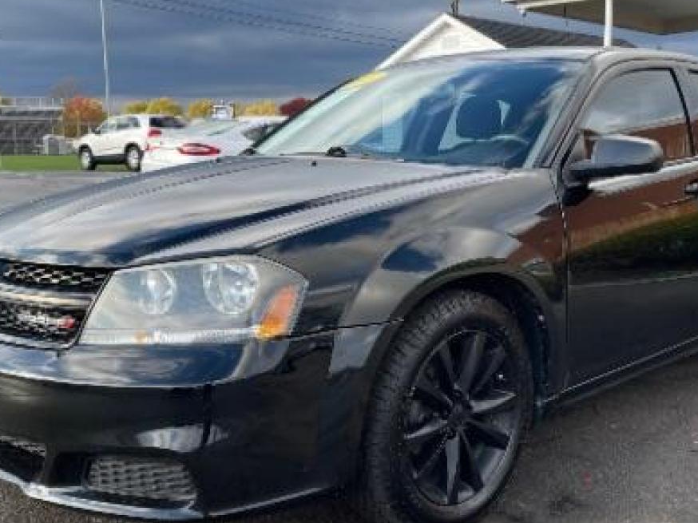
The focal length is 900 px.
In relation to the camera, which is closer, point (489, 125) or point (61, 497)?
point (61, 497)

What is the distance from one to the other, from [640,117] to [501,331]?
136 cm

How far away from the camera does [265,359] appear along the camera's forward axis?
7.55 feet

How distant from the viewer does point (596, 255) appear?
3228 mm

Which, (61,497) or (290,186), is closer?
(61,497)

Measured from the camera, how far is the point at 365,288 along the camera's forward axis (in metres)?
2.49

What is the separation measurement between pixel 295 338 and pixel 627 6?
66.0 ft

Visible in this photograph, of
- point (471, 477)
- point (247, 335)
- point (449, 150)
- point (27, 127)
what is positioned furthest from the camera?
point (27, 127)

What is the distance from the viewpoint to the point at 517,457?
3020 mm

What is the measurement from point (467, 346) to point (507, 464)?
460 mm

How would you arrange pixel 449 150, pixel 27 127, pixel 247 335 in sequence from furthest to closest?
pixel 27 127, pixel 449 150, pixel 247 335

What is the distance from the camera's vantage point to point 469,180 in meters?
2.96

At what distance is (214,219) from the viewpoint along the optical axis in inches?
103

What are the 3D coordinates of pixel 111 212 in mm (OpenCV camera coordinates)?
(-733, -149, 2830)

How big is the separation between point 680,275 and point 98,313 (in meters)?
2.40

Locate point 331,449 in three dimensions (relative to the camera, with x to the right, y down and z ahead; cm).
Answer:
(-5, 51, 243)

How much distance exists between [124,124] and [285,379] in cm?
2788

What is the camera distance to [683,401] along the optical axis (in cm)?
422

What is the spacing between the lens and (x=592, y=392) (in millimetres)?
3337

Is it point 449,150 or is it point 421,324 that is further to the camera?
point 449,150

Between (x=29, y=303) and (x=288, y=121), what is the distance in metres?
2.13

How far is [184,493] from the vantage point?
2.33 m

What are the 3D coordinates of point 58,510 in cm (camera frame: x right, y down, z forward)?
(-95, 82, 296)
